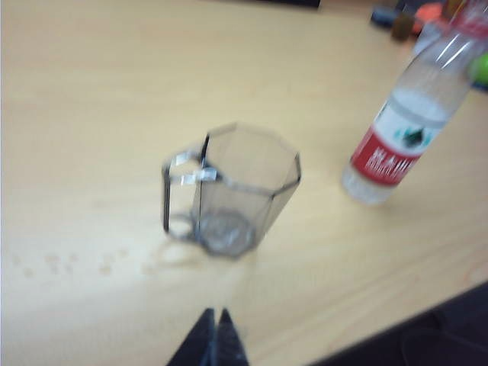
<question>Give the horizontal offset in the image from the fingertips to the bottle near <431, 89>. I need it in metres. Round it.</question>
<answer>0.18 m right</answer>
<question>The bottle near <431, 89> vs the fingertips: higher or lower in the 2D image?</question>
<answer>higher</answer>
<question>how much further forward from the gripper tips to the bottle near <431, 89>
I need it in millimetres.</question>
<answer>272 mm</answer>
